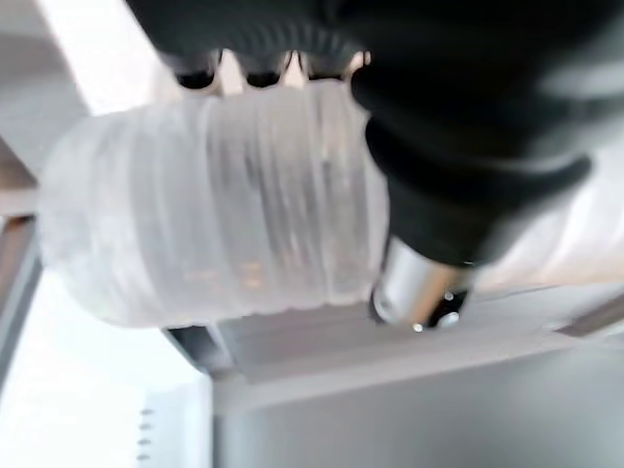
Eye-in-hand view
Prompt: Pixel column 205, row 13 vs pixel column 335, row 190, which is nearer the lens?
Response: Pixel column 205, row 13.

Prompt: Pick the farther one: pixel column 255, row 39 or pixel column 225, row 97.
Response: Pixel column 225, row 97.

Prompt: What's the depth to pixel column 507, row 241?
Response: Roughly 6.5 cm.

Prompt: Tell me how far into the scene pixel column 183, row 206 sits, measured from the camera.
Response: Roughly 9.7 cm.

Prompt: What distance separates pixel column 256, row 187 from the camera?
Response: Roughly 9.4 cm.

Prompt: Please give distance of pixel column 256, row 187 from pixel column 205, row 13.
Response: Roughly 4.1 cm.

